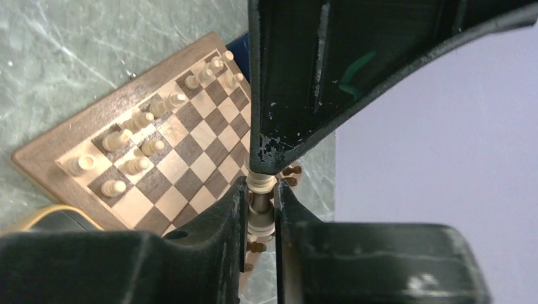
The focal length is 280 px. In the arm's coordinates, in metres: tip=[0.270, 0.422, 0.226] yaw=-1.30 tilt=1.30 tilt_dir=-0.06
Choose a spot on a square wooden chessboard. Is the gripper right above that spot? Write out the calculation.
Square wooden chessboard: pixel (202, 131)
Spot straight below the gripper: (119, 203)
Offset right in the image ≈ 0.087 m
Offset up in the image ≈ 0.098 m
Image right, in the arm's axes = (cos(yaw), sin(yaw)) = (cos(-1.30), sin(-1.30)) = (0.267, -0.964)
Image up, in the arm's axes = (-sin(yaw), cos(yaw)) = (0.964, 0.267)
Move = offset right * image right + offset up * image up = 0.087 * (0.267, -0.964) + 0.098 * (0.964, 0.267) = (0.118, -0.058) m
Target = tip + move = (0.270, 0.422) + (0.118, -0.058) = (0.388, 0.364) m
Distance to move = sqrt(0.118^2 + (-0.058)^2) = 0.131 m
Lined up (within 0.02 m)? 0.131 >= 0.02, so no
